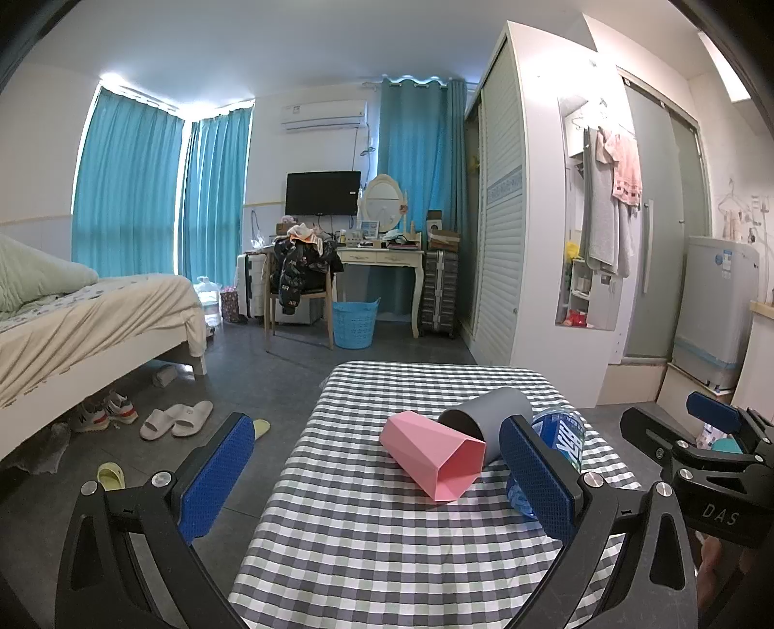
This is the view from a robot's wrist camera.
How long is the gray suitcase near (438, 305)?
66.9 centimetres.

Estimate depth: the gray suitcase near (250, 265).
251.7 centimetres.

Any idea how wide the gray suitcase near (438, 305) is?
27.4 centimetres.

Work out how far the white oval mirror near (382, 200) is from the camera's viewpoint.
255.3 centimetres.

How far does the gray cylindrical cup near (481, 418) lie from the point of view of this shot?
26.6 centimetres.

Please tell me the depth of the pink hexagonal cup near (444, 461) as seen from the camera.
23.0 centimetres.

